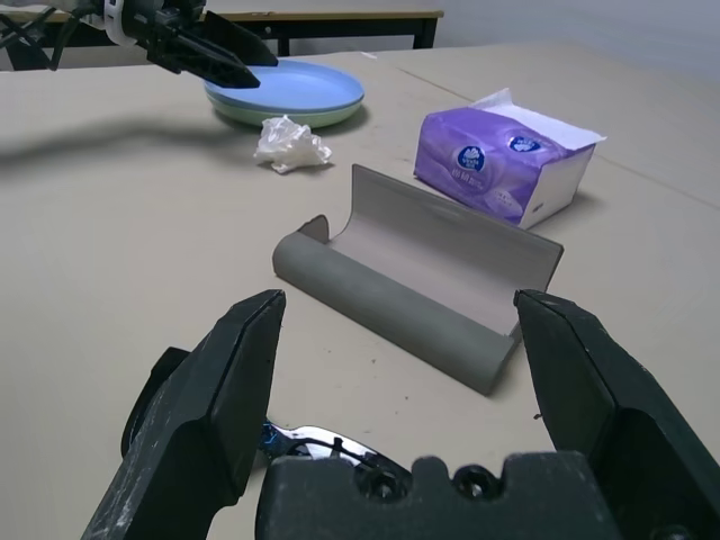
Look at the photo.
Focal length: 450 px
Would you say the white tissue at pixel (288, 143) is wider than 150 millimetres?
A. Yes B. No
B
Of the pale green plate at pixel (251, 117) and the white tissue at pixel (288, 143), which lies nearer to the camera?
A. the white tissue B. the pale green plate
A
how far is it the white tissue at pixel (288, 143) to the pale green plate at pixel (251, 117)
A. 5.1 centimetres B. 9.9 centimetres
B
